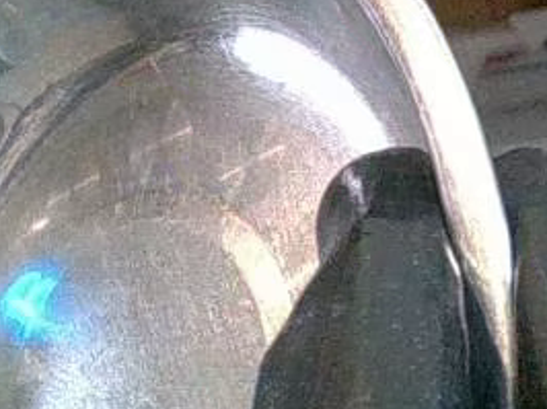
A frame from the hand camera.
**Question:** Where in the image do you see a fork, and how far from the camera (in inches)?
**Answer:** I don't see a fork.

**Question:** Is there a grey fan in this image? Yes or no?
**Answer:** no

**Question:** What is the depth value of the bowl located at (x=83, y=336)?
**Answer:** About 6.2 inches from the camera.

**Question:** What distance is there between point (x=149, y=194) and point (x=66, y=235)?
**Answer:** I get 0.8 inches.

